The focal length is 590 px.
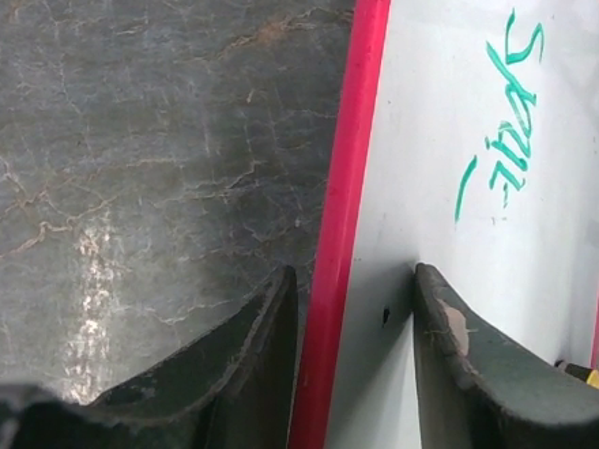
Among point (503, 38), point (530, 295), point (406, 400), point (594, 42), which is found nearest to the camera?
point (406, 400)

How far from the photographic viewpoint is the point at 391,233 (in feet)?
0.431

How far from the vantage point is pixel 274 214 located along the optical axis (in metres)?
0.317

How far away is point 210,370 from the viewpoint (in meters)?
0.085

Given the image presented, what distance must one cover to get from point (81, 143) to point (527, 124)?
0.211 metres

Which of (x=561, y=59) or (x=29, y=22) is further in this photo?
(x=29, y=22)

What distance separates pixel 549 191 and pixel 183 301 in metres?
0.185

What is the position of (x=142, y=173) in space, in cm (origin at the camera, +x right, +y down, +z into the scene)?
(-7.8, -2.6, 30.4)

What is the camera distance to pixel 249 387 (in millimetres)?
77

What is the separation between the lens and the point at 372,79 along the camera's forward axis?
122mm

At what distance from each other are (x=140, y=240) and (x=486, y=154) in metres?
0.190

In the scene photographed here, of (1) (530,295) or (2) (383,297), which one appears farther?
(1) (530,295)

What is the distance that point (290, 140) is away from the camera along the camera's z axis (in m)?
0.319

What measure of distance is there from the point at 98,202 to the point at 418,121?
206mm

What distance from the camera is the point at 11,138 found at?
293 mm

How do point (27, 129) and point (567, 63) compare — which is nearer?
point (567, 63)

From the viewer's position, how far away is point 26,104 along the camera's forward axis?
294 millimetres

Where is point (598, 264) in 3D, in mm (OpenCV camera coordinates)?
(173, 23, 324)

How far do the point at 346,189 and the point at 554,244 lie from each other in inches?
6.47

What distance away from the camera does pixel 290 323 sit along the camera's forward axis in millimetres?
104

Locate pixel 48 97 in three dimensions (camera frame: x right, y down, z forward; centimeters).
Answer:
(-12.1, -6.2, 29.6)

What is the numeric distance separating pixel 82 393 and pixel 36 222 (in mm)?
86

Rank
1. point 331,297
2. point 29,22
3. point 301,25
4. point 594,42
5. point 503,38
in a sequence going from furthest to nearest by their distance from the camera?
point 301,25 → point 29,22 → point 594,42 → point 503,38 → point 331,297
